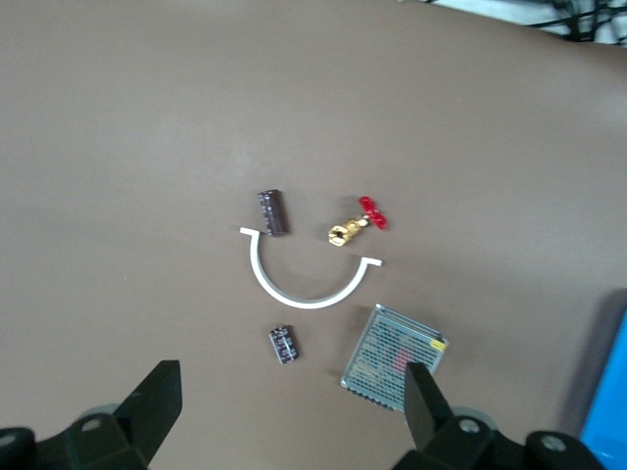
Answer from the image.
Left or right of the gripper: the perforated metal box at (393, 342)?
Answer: Confirmed: right.
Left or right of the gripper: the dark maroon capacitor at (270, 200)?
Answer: Confirmed: left.
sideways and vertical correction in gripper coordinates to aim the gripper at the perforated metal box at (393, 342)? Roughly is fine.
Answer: Move the gripper 113 millimeters to the right and 107 millimeters down.
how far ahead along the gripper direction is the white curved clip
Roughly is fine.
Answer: Around 363 millimeters to go.
